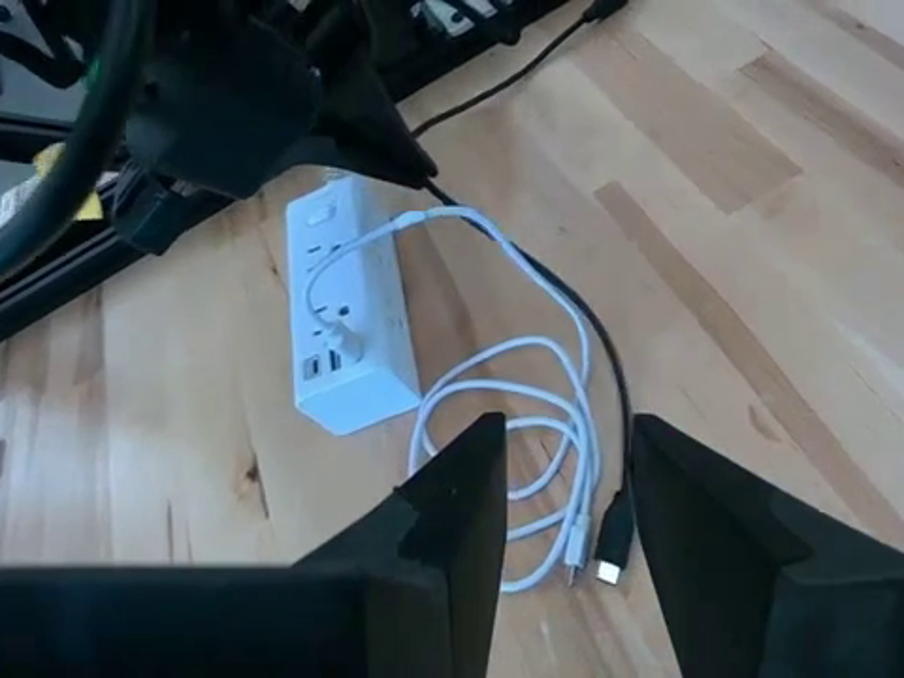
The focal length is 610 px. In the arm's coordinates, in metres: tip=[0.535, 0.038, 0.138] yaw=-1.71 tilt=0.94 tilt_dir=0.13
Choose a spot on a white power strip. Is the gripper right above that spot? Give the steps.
White power strip: at (347, 309)
Spot straight below the gripper: (678, 569)
Gap right in the picture ≈ -0.136 m
Gap up in the picture ≈ 0.118 m
Picture right, in the arm's axes = (cos(yaw), sin(yaw)) = (cos(-1.71), sin(-1.71)) = (-0.139, -0.990)
Picture up, in the arm's axes = (-sin(yaw), cos(yaw)) = (0.990, -0.139)
Move = gap right · picture right + gap up · picture up = -0.136 · (-0.139, -0.990) + 0.118 · (0.990, -0.139) = (0.136, 0.118) m
Target = tip + move = (0.535, 0.038) + (0.136, 0.118) = (0.671, 0.156) m
Length of the move = √(0.136² + 0.118²) = 0.180 m
Lined up (within 0.02 m)? 0.180 ≥ 0.02, so no
